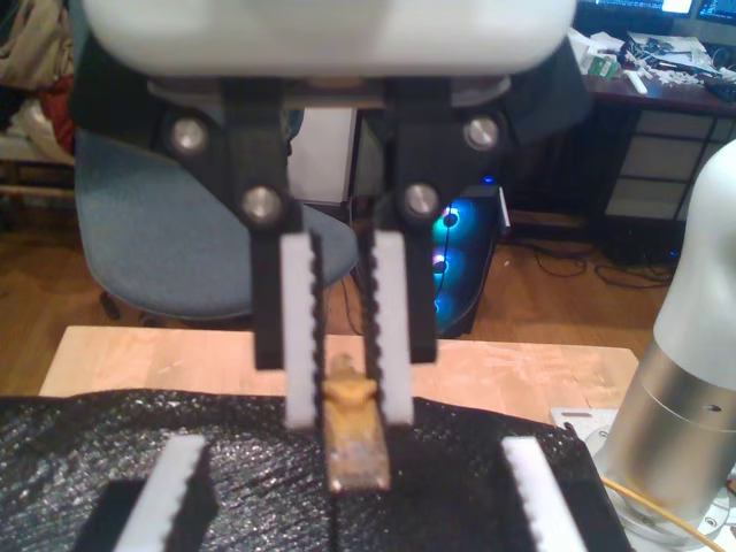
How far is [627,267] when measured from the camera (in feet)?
7.590

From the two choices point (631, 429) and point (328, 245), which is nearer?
point (631, 429)

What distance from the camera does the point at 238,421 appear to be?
0.481m

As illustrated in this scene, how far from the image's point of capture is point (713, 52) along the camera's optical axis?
1948 millimetres

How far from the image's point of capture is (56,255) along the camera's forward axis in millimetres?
1958

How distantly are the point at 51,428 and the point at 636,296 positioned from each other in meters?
2.002

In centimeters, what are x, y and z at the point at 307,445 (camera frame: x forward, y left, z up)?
(47.2, 4.1, -11.0)

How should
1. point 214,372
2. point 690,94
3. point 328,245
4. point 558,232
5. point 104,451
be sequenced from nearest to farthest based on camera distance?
point 104,451 → point 214,372 → point 328,245 → point 690,94 → point 558,232

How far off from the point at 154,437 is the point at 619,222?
2.230 meters

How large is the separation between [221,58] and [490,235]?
1584mm

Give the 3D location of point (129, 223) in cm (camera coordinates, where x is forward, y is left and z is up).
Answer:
(130.1, 44.3, 10.6)

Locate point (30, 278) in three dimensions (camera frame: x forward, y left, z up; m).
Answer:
(1.859, 0.890, 0.006)

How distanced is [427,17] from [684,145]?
2424 mm

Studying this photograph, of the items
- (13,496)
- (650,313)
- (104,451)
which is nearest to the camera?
(13,496)

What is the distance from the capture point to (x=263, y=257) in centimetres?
14.1

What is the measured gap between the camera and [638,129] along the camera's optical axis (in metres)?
2.235

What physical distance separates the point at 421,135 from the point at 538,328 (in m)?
1.902

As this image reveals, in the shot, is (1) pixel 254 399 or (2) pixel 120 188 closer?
(1) pixel 254 399

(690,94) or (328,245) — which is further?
(690,94)

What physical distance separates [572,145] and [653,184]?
1.013 feet

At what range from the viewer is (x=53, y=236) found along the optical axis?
203.4cm

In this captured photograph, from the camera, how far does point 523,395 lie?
2.193 ft

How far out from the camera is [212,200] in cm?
141.4
